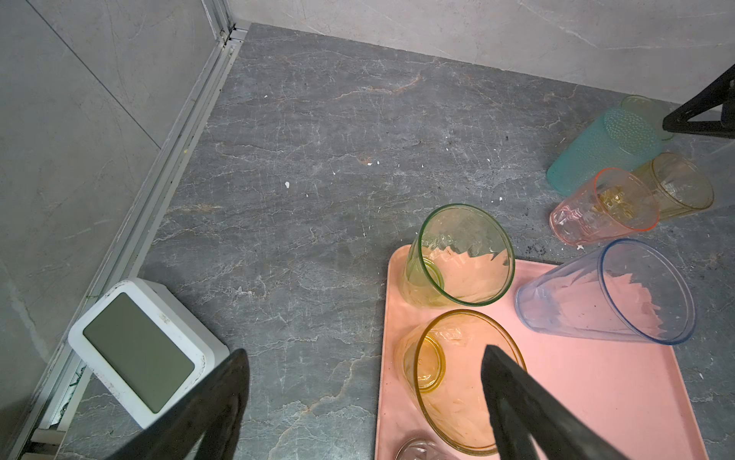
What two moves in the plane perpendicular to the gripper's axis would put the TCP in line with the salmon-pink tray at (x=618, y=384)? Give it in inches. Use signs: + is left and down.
[-12.4, 9.0]
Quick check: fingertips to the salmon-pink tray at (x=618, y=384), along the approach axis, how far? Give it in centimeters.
13.3
